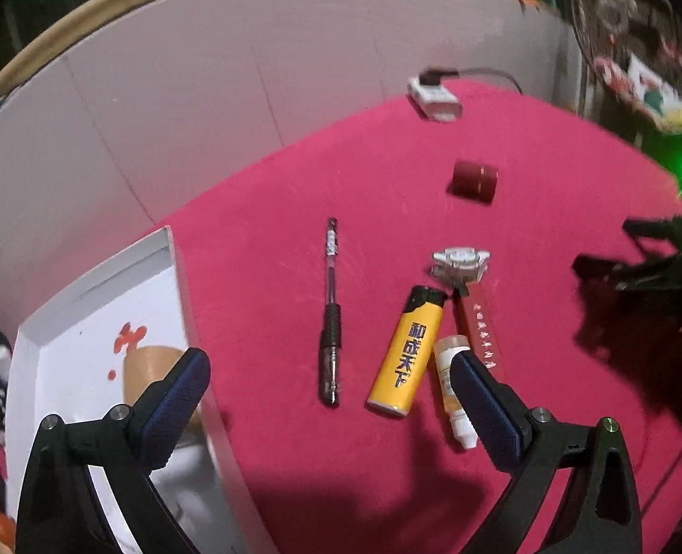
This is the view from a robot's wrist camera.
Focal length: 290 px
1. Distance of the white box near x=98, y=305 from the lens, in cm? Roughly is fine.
22 centimetres
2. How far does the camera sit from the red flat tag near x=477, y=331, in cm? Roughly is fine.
15 centimetres
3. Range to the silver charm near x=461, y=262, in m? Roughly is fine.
0.18 metres
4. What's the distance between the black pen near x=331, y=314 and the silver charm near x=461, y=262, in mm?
92 millimetres
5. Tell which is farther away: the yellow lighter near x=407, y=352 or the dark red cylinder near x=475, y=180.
The dark red cylinder
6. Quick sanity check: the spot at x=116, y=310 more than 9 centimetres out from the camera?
Yes
